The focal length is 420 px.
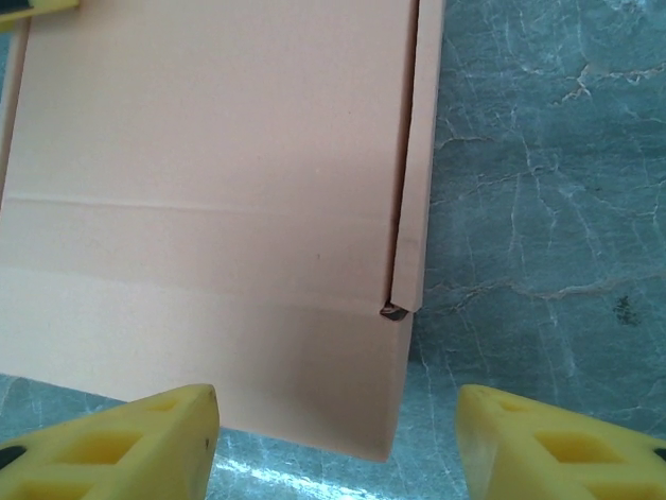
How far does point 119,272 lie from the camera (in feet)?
0.446

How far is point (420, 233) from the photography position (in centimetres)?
11.2

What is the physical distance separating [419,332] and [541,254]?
4.8 centimetres

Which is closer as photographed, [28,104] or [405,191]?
[405,191]

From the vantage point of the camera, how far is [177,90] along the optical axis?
13.4 cm

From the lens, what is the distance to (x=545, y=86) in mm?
137

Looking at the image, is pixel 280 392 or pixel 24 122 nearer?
pixel 280 392

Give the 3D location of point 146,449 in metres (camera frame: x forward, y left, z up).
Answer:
(0.064, 0.029, -0.031)

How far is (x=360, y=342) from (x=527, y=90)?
0.102 metres

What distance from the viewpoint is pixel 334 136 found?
0.118 m

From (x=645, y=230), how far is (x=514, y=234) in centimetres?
3.8

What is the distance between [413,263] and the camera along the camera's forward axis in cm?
11.1

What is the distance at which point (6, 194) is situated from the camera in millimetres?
152

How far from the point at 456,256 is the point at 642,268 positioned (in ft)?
0.181

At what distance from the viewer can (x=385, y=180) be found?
0.114m

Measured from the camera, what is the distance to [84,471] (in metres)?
0.059

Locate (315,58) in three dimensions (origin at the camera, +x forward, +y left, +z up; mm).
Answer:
(121, 5, 56)

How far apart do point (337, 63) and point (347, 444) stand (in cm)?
10.7

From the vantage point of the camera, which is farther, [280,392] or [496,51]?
[496,51]

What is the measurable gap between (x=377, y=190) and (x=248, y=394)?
69mm

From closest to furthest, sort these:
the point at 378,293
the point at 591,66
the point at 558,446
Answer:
the point at 558,446 → the point at 378,293 → the point at 591,66

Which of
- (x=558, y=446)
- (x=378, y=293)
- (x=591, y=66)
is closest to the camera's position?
(x=558, y=446)

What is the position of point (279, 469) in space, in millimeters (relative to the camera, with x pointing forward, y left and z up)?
(153, 20, -81)
